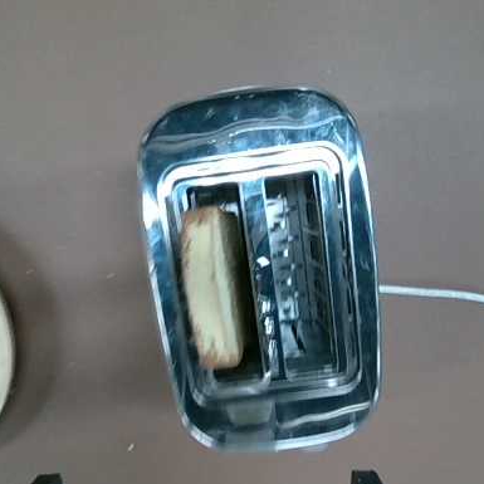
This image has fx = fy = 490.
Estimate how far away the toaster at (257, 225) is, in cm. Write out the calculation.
Actual size ≈ 24.8 cm
Edge pixels: (242, 89), (282, 449)
Size in pixels = √((282 − 242)² + (449 − 89)²) = 362 px
Distance from the camera = focal length × actual size ÷ size in pixels = 490 × 24.8 ÷ 362 = 33.6 cm
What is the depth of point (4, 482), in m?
0.561
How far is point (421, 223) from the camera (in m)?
0.500
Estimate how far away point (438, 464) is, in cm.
55.4
